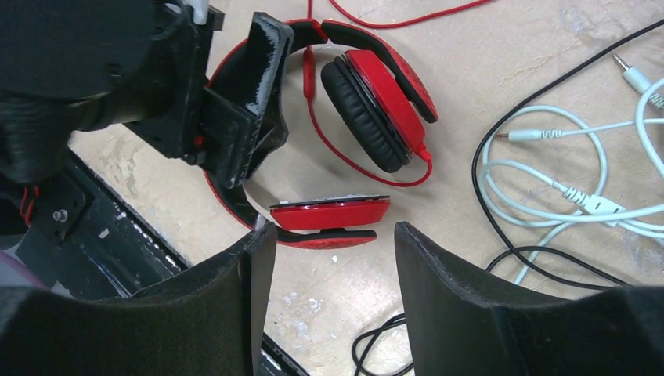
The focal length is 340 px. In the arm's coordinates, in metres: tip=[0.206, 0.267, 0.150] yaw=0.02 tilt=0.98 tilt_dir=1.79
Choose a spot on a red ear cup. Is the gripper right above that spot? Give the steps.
Red ear cup: at (347, 211)
Where the gripper would land: (368, 223)
Gap right in the picture ≈ -0.011 m
Gap up in the picture ≈ 0.007 m
Picture right, in the arm's axes = (cos(yaw), sin(yaw)) = (cos(0.02), sin(0.02)) = (1.000, 0.020)
Picture up, in the arm's axes = (-sin(yaw), cos(yaw)) = (-0.020, 1.000)
Move = gap right × picture right + gap up × picture up = -0.011 × (1.000, 0.020) + 0.007 × (-0.020, 1.000) = (-0.011, 0.007) m
Goal = tip + move = (0.206, 0.267) + (-0.011, 0.007) = (0.195, 0.274) m
Distance to move = √((-0.011)² + 0.007²) = 0.013 m
Lined up (within 0.02 m)? 0.013 < 0.02, so yes
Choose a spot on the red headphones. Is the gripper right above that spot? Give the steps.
Red headphones: at (372, 93)
Where the gripper would land: (368, 223)
Gap right in the picture ≈ 0.006 m
Gap up in the picture ≈ 0.081 m
Picture right, in the arm's axes = (cos(yaw), sin(yaw)) = (cos(0.02), sin(0.02)) = (1.000, 0.020)
Picture up, in the arm's axes = (-sin(yaw), cos(yaw)) = (-0.020, 1.000)
Move = gap right × picture right + gap up × picture up = 0.006 × (1.000, 0.020) + 0.081 × (-0.020, 1.000) = (0.004, 0.081) m
Goal = tip + move = (0.206, 0.267) + (0.004, 0.081) = (0.210, 0.348) m
Distance to move = √(0.004² + 0.081²) = 0.081 m
Lined up (within 0.02 m)? 0.081 ≥ 0.02, so no
